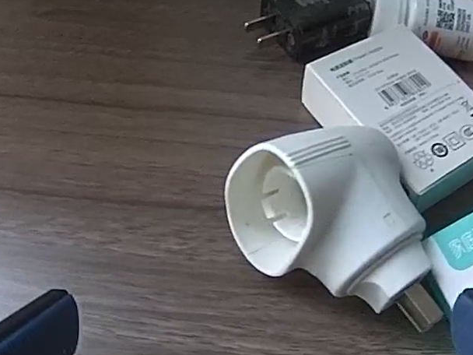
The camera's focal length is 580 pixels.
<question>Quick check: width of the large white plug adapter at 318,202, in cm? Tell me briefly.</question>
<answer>To fit around the large white plug adapter at 318,202, the fingers should spread 6.2 cm.</answer>
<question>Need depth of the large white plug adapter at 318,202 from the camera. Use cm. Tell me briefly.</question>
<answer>The distance from the camera to the large white plug adapter at 318,202 is 18.2 cm.</answer>
